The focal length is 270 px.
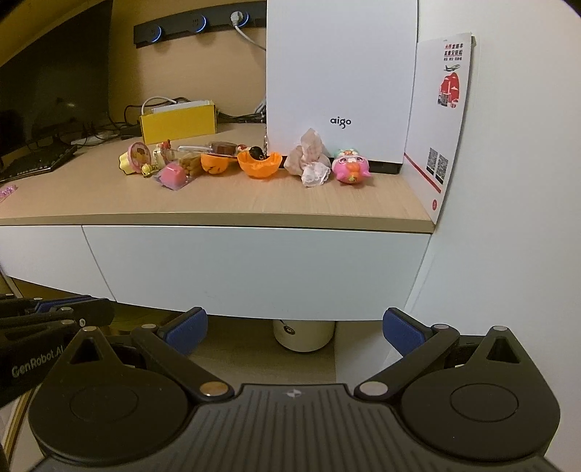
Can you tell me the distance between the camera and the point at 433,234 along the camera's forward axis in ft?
0.914

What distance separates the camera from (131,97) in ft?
2.055

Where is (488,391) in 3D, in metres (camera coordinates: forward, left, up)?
(0.050, -0.048, -0.034)

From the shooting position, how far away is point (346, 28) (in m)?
0.259

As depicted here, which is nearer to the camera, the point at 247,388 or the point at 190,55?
the point at 247,388

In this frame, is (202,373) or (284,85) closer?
(202,373)

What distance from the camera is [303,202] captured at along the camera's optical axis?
297 millimetres

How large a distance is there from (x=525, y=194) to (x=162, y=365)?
21.4cm

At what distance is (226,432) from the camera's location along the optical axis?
0.045 meters

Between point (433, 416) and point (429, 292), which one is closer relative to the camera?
point (433, 416)

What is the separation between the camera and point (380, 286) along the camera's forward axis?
32.7cm

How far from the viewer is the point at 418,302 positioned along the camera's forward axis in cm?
31.2

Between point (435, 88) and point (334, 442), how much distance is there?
33.3 centimetres

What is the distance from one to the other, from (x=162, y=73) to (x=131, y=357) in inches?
33.19

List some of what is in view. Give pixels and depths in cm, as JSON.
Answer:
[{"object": "crumpled wrapper", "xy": [309, 161], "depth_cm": 32.9}, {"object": "pink round toy", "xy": [350, 168], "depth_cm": 31.9}, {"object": "yellow cup toy", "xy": [135, 161], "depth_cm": 35.9}, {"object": "white computer case", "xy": [339, 80], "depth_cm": 30.4}, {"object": "pink packet", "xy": [173, 176], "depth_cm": 31.9}, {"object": "cream pot", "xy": [303, 335], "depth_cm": 85.7}]

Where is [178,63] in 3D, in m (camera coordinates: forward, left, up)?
(0.579, 0.341, 0.554)

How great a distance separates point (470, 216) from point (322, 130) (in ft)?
0.758

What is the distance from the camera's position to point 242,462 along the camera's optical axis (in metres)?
0.038
